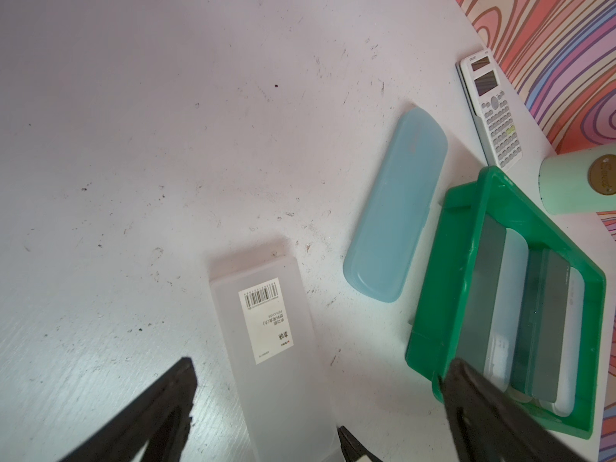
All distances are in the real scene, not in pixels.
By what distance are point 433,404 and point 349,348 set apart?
0.153 m

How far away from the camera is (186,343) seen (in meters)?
0.206

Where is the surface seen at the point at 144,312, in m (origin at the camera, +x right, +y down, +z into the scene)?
(-0.119, 0.056, 0.195)

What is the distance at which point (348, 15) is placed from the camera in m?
0.283

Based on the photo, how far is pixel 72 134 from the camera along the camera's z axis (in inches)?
7.13

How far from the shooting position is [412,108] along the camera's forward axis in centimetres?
32.0

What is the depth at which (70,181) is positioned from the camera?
180mm

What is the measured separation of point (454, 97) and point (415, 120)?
4.42 inches

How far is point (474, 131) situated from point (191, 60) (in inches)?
14.94

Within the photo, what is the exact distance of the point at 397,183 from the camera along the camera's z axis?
0.927ft

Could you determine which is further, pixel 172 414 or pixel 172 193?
pixel 172 193

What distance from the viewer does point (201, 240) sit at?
21.2cm

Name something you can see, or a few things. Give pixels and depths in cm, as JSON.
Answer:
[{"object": "storage box", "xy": [464, 207], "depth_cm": 30.0}, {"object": "pale blue pencil case", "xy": [397, 207], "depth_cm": 28.1}]

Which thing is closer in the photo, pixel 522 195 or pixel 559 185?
pixel 522 195

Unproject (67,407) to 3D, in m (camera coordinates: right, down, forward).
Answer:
(-0.156, 0.107, 0.177)

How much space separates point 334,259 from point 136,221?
17.2 cm

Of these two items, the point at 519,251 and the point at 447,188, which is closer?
the point at 447,188

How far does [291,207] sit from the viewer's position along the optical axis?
0.807 ft
